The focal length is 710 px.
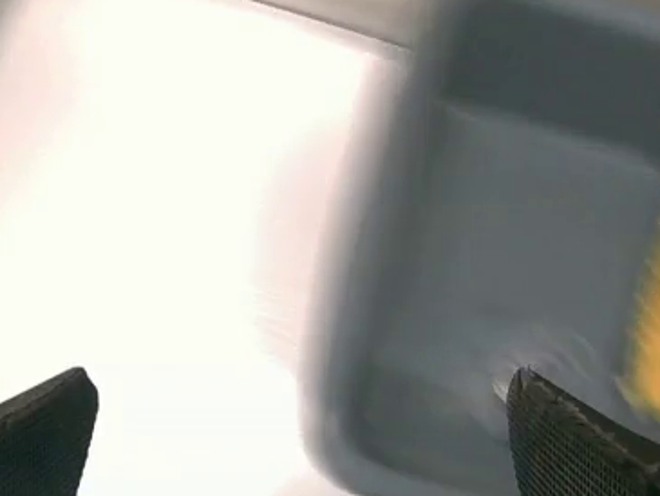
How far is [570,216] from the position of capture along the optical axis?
0.59m

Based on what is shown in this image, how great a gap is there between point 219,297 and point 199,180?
100mm

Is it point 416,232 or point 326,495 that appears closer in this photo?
point 326,495

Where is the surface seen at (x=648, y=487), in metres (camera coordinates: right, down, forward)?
(0.038, 0.029, 0.083)

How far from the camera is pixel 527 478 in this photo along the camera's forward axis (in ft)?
0.42

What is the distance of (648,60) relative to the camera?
53.0 cm

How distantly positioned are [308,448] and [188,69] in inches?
12.96

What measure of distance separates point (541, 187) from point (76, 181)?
1.247 feet

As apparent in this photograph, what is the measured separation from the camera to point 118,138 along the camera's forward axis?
589 millimetres

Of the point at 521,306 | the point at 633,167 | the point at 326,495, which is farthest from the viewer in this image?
the point at 633,167

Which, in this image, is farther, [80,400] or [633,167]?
[633,167]

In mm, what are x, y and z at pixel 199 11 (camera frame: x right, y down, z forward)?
(-113, -204, 629)

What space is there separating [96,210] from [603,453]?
0.53 metres

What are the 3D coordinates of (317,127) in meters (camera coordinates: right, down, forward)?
(-0.011, -0.099, 0.603)

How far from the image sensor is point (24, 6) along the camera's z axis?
2.037ft

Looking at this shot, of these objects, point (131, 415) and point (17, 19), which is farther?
point (17, 19)

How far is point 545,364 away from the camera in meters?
0.55

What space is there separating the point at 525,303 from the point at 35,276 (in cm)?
38.6

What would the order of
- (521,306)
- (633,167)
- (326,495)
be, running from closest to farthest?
(326,495), (521,306), (633,167)

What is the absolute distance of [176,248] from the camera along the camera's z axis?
1.850 ft

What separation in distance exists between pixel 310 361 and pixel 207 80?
253 millimetres

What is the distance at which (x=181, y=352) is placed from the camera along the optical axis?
0.54 m

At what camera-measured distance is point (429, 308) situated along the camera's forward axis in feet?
1.83
